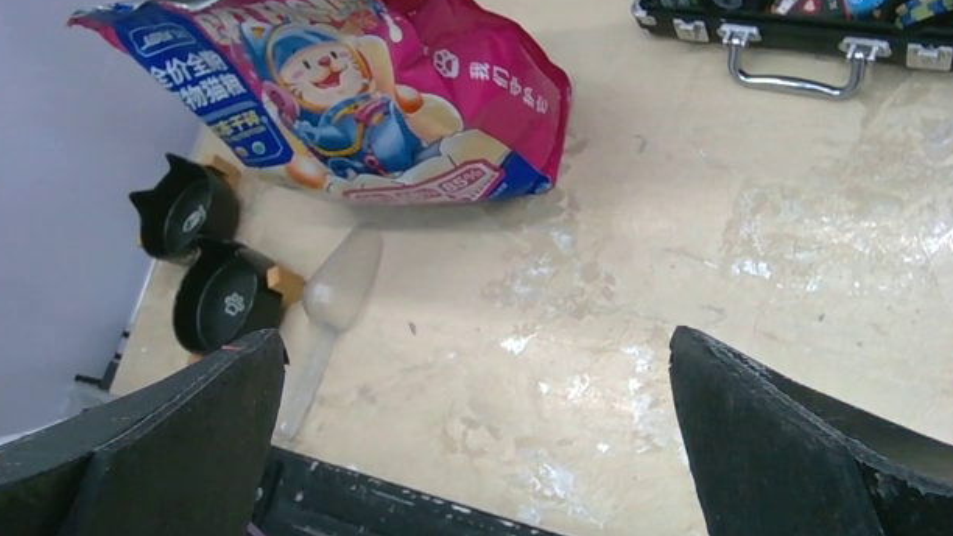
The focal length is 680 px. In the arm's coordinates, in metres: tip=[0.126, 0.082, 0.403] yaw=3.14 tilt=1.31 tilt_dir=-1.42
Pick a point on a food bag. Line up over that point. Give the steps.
Food bag: pixel (376, 91)
Spot straight below the gripper: (761, 523)
Gap right in the image ≈ -0.193 m
Gap up in the image ≈ 0.302 m
Image right, in the arm's axes = (cos(yaw), sin(yaw)) = (cos(3.14), sin(3.14)) = (-1.000, 0.002)
Image up, in the arm's axes = (-sin(yaw), cos(yaw)) = (-0.002, -1.000)
Move = gap right × image right + gap up × image up = -0.193 × (-1.000, 0.002) + 0.302 × (-0.002, -1.000) = (0.192, -0.302) m
Target = tip + move = (0.126, 0.082) + (0.192, -0.302) = (0.318, -0.220) m
Distance to move = √(0.192² + (-0.302)²) = 0.358 m
Lined up before the move (within 0.02 m)? 0.358 ≥ 0.02, so no
